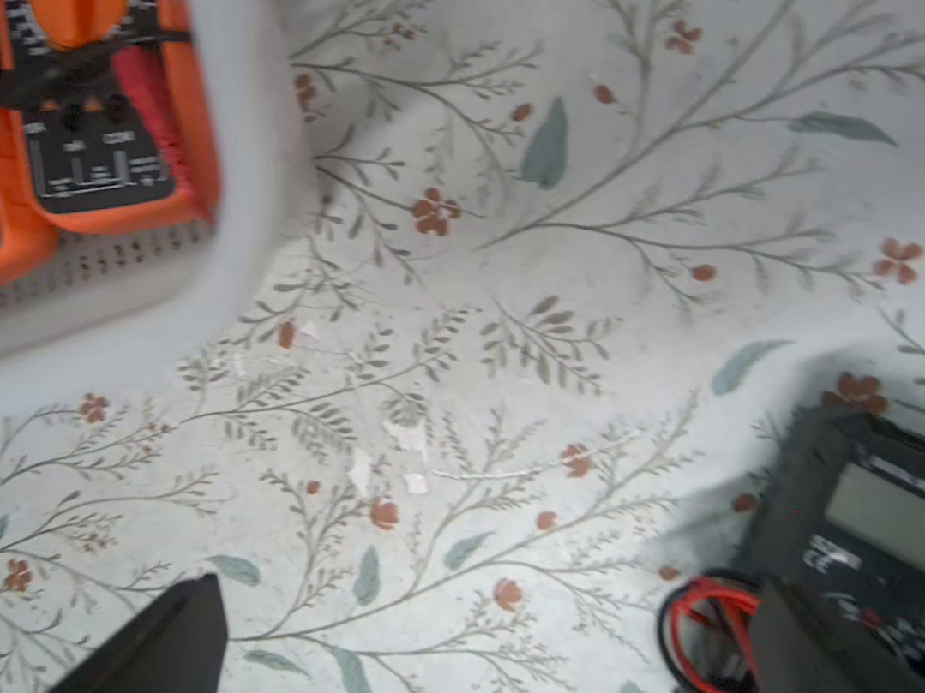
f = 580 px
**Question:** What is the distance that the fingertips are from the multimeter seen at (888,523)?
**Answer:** 14.5 centimetres

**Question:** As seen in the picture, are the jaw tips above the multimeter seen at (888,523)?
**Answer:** no

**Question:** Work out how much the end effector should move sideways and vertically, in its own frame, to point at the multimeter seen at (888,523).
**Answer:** 11.9 centimetres right; 5.2 centimetres down

